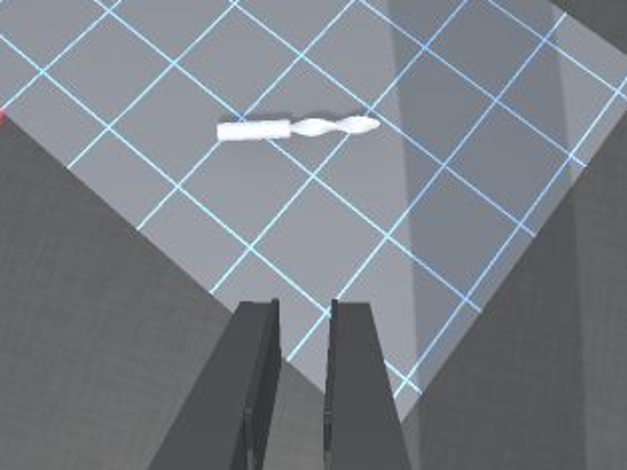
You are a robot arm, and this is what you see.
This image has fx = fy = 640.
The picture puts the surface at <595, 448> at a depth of 0.319 m.
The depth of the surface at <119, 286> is 0.324 m.
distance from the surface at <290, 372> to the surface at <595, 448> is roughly 0.151 m
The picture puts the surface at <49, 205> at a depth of 0.330 m.
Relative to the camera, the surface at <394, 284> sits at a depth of 0.330 m.
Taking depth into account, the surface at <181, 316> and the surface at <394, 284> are 0.107 m apart.
